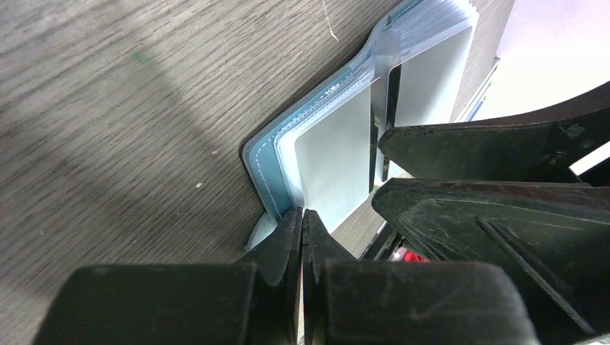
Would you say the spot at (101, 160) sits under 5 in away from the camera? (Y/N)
Y
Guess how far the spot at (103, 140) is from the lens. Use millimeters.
The camera is 71 mm from the spot at (103, 140).
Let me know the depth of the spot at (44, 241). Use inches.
That's 3 in.
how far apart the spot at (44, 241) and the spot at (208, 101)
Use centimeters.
5 cm
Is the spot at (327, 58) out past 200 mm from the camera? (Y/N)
N
